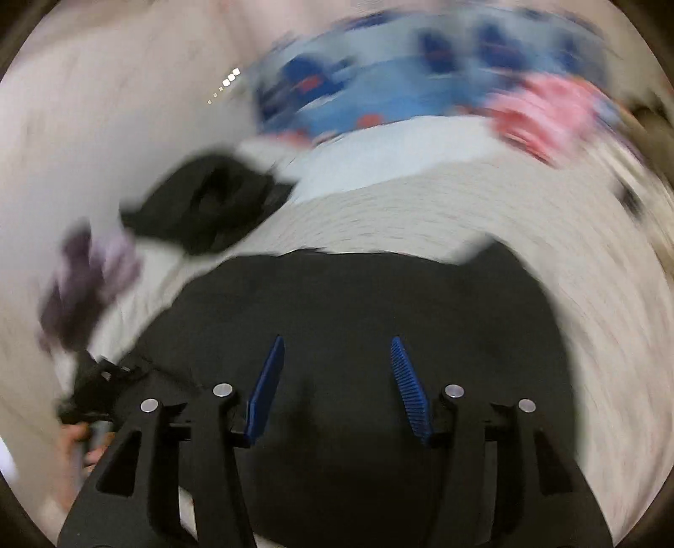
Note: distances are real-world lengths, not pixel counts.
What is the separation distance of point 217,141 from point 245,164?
2.092ft

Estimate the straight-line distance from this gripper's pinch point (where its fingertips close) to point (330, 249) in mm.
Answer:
349

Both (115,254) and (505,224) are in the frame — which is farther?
(115,254)

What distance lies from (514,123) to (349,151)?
515mm

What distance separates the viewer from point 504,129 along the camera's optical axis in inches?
19.33

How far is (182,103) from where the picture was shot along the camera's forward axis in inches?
39.57

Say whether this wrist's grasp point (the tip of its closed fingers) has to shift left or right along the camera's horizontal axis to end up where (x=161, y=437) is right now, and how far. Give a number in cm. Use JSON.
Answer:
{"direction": "left", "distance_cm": 5.4}

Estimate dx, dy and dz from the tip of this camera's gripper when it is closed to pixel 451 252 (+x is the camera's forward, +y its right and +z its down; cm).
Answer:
(22.0, 16.8, -6.6)

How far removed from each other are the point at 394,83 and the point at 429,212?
26.76 inches

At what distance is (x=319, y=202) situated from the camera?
0.649m

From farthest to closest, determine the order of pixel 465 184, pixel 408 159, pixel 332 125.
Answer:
pixel 332 125 > pixel 408 159 > pixel 465 184

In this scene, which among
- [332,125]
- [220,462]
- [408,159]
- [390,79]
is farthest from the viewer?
[332,125]

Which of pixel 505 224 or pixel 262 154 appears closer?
pixel 505 224

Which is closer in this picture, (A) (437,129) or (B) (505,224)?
(B) (505,224)

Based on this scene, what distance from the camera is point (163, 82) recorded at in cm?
85.6

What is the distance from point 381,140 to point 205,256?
2.084 ft

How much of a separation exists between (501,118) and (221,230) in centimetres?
81.9

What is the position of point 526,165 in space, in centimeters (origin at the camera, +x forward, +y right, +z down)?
(44.4, 44.7, -25.1)

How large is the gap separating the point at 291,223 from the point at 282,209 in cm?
10.8

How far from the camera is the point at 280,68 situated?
2.554ft

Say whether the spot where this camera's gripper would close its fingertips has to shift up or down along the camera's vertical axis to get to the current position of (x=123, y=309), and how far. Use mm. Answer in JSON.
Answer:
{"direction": "down", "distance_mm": 54}

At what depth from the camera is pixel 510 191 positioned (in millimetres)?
402

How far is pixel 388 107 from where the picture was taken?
2.725ft

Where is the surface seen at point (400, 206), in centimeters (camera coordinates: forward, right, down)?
(49.2, 13.1, -13.2)

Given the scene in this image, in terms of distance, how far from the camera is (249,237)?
2.125 ft

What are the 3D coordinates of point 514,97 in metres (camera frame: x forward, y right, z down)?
(0.488, 0.531, -0.518)

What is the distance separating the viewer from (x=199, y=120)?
112.0 centimetres
